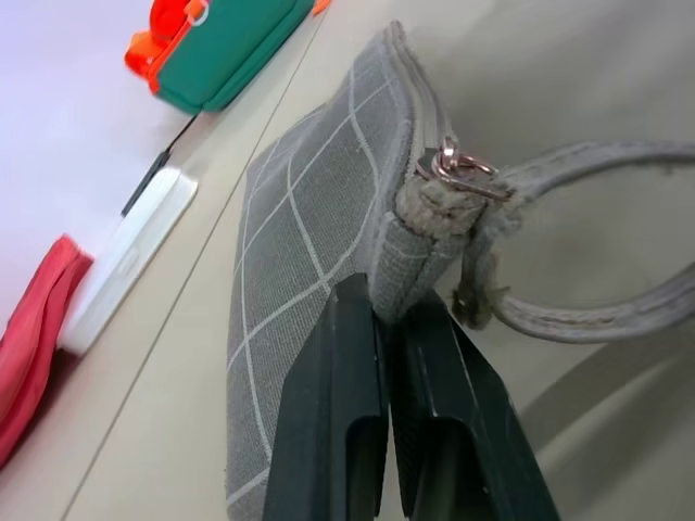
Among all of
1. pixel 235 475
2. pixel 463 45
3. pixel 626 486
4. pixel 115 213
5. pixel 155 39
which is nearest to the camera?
pixel 626 486

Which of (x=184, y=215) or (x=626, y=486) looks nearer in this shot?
(x=626, y=486)

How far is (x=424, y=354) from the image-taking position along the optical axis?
0.065 meters

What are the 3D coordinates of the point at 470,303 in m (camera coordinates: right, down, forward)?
(0.024, 0.008, 0.081)

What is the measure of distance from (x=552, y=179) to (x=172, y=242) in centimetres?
36.4

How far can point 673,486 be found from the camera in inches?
2.73

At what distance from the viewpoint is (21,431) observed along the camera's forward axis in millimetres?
371

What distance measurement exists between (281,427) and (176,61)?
49.5 centimetres

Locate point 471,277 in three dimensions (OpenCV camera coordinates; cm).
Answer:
(2.2, 0.3, 7.6)

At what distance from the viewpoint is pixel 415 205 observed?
0.205 feet

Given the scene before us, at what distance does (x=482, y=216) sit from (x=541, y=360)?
1.48 inches

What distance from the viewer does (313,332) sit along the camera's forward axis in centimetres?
6.9

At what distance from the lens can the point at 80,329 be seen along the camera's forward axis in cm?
38.4

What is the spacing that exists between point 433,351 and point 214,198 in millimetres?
326

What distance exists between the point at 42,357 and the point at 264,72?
0.355 metres

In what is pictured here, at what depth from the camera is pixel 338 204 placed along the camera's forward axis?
0.127m

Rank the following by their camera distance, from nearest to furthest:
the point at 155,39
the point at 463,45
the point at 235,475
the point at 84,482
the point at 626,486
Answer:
the point at 626,486 < the point at 235,475 < the point at 463,45 < the point at 84,482 < the point at 155,39

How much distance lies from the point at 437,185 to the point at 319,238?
0.068m

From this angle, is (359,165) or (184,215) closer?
(359,165)

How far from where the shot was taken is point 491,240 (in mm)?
70

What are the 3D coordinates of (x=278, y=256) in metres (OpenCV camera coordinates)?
(-0.021, -0.001, 0.139)

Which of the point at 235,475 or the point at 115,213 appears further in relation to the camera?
the point at 115,213

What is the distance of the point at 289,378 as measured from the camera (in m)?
0.065
